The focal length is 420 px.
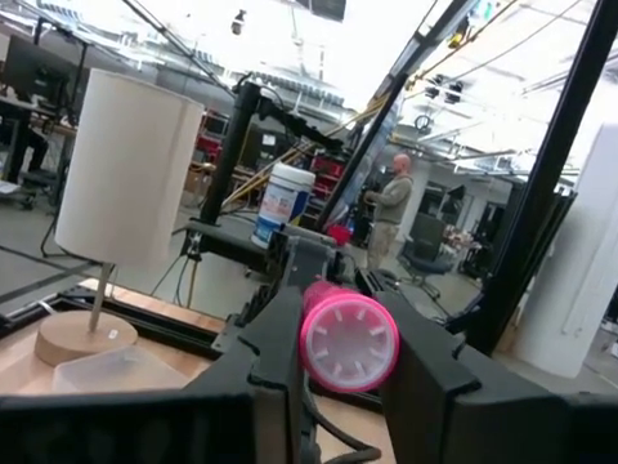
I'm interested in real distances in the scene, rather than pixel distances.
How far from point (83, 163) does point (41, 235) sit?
3.353 m

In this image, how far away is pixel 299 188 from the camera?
102.6 centimetres

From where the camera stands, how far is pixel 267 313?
88mm

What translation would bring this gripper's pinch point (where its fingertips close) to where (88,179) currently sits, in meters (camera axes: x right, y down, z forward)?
(-0.294, -0.087, 0.424)

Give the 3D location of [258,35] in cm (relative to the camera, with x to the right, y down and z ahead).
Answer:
(-60.6, -233.9, 496.7)

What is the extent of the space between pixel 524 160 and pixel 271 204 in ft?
15.032

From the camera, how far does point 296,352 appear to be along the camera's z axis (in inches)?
3.22

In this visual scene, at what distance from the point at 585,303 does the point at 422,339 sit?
13.575 feet

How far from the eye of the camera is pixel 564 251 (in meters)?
3.547

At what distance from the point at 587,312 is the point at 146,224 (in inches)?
156.39

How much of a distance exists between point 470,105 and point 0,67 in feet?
15.647

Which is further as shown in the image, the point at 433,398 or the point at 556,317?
the point at 556,317

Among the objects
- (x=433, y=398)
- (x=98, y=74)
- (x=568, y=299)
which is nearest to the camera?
(x=433, y=398)

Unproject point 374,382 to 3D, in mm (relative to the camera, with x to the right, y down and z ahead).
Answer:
(13, 29, 81)

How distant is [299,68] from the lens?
4.953m

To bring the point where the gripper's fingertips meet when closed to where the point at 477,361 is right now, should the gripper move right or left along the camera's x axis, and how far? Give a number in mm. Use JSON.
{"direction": "right", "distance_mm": 19}

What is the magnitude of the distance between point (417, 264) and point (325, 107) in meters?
2.130

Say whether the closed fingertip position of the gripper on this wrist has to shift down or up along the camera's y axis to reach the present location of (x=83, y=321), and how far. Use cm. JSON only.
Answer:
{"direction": "down", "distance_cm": 12.2}

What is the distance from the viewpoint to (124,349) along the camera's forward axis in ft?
1.871

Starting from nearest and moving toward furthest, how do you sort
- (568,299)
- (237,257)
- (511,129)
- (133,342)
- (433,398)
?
1. (433,398)
2. (133,342)
3. (237,257)
4. (568,299)
5. (511,129)

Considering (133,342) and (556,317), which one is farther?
(556,317)

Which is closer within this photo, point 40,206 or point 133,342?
point 133,342

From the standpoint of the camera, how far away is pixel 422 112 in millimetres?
5126

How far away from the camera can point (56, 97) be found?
3.932 m

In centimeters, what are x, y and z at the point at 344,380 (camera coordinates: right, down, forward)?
(0.7, 2.9, 8.0)

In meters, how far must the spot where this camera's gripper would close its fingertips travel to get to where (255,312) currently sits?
0.602

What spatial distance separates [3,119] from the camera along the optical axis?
3.817 m
